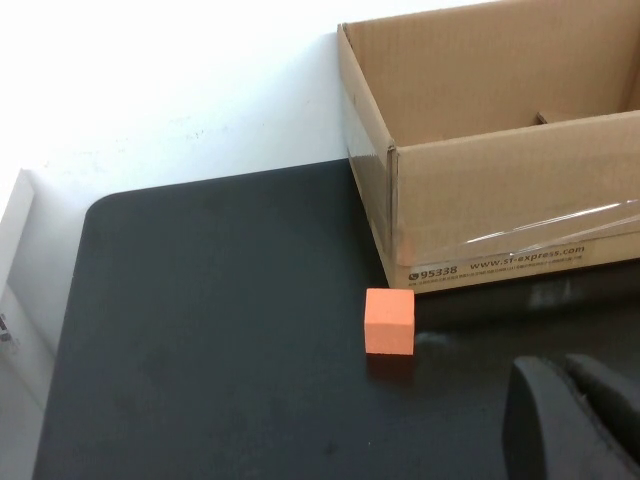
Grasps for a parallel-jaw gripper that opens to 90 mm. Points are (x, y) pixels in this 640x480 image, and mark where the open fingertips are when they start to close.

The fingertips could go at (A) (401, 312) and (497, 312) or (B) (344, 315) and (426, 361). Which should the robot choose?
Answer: B

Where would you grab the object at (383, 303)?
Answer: [[341, 339], [439, 338]]

